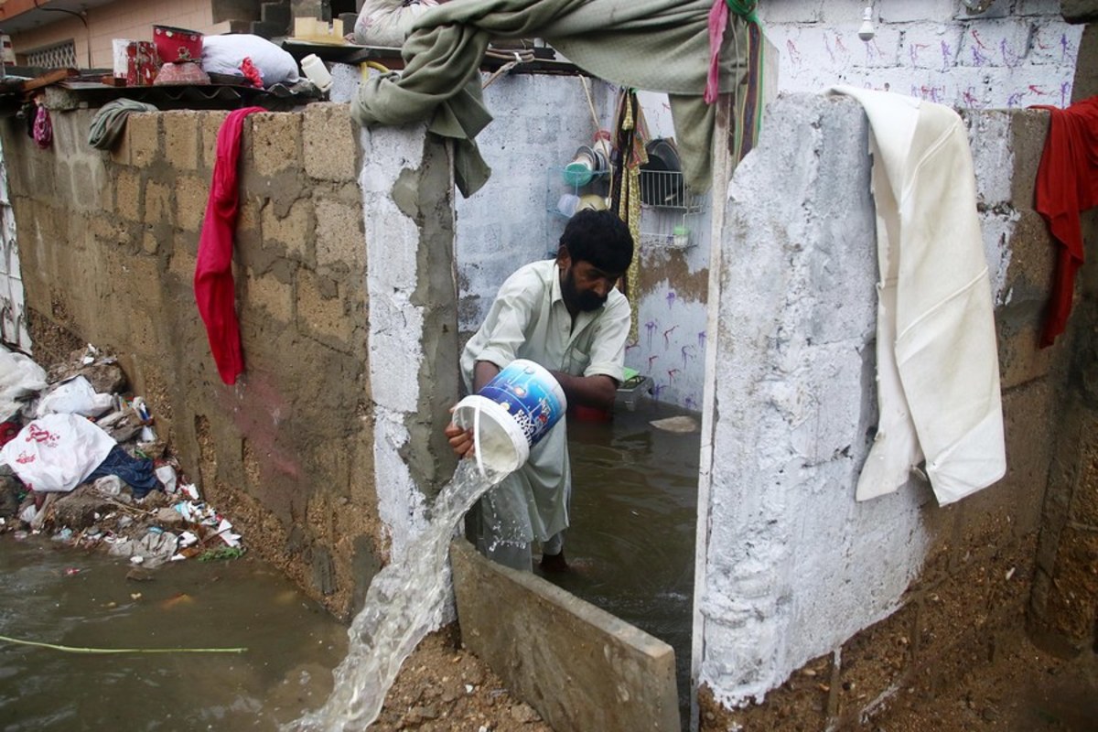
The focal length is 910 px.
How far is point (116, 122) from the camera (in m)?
4.551
